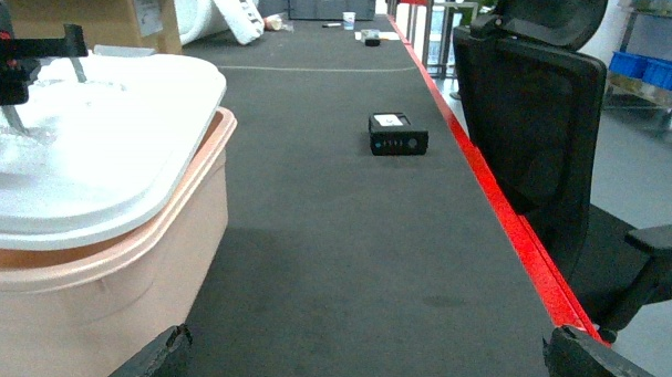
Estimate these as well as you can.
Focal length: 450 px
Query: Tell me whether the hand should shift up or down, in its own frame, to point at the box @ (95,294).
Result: down
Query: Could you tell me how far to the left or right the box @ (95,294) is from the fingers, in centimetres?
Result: 14.6 to the left
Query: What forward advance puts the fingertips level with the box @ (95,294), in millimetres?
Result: 130
